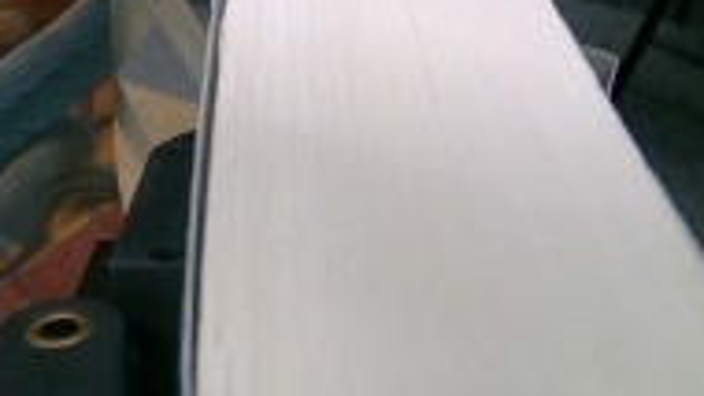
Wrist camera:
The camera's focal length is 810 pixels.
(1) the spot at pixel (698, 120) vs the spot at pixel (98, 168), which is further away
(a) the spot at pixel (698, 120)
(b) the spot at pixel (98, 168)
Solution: (a) the spot at pixel (698, 120)
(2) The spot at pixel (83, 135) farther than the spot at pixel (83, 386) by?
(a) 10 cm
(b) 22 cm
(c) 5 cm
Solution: (b) 22 cm
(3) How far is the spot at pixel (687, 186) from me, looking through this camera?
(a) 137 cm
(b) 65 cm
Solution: (a) 137 cm
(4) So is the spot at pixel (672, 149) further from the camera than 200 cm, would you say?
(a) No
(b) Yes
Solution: (a) No
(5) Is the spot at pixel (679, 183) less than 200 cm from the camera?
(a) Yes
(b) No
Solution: (a) Yes
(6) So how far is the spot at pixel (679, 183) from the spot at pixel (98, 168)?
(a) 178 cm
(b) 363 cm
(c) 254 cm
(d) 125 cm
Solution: (d) 125 cm
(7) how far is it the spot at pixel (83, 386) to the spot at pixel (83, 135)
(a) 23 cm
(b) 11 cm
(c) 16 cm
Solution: (a) 23 cm
